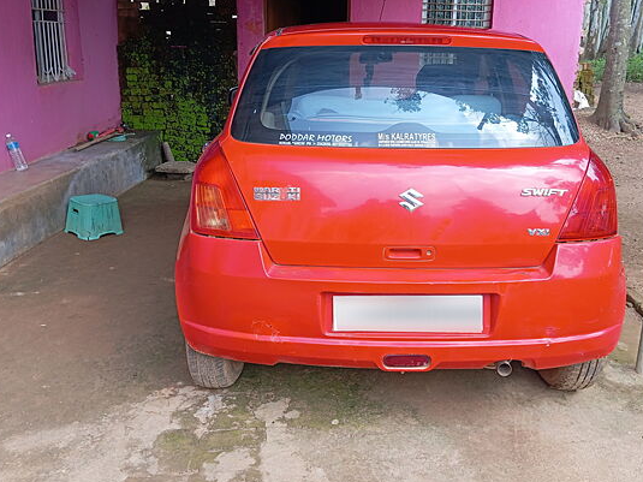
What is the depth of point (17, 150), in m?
5.80
